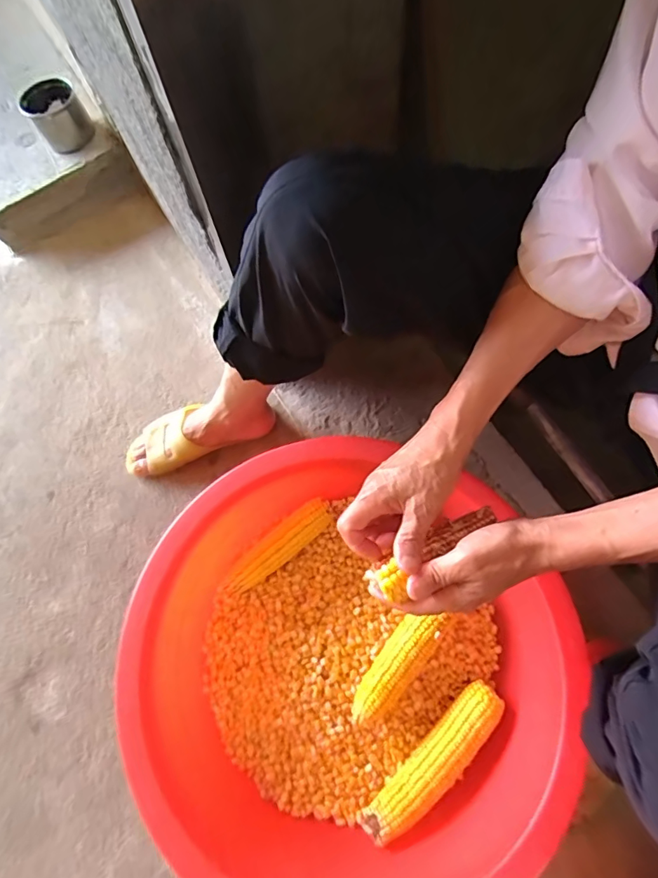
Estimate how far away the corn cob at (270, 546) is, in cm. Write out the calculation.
Edges: (227, 592), (328, 504)
True size ~ 19.1 cm
Apparent size = sqrt((328 - 227)**2 + (592 - 504)**2) = 134 px
Focal length ~ 470 px
Depth = focal length * true size / apparent size = 470 * 19.1 / 134 = 67.0 cm
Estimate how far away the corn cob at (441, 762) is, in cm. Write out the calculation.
Edges: (496, 693), (372, 839)
True size ~ 23.2 cm
Apparent size = sqrt((496 - 372)**2 + (839 - 693)**2) = 192 px
Depth = focal length * true size / apparent size = 470 * 23.2 / 192 = 56.8 cm
